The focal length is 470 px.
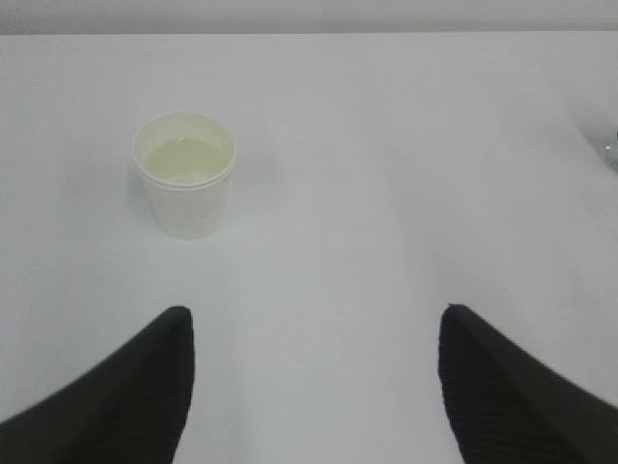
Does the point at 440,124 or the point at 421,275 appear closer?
the point at 421,275

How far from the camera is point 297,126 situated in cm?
49.7

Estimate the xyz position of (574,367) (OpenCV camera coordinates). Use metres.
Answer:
(0.211, 0.121, 0.382)

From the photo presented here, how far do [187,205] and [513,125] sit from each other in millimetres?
392

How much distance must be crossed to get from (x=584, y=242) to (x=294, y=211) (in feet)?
0.922

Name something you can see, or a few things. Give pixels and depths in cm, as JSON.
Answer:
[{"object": "paper cup", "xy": [184, 174], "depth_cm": 39.8}]

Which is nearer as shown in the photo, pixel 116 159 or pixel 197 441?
pixel 197 441

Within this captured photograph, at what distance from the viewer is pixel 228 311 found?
0.367m

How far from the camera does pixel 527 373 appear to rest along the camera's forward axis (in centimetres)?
8.6

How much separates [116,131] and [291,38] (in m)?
0.246

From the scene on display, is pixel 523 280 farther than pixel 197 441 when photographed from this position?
Yes

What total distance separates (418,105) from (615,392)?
0.334m

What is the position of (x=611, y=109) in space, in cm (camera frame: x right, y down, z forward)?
(37.4, -13.1, 59.2)

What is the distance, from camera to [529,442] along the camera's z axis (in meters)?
0.077

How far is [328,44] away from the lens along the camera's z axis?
58.5 cm

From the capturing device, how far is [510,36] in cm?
65.8

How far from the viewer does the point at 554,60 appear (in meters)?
0.639

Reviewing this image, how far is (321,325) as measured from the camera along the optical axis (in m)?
0.371
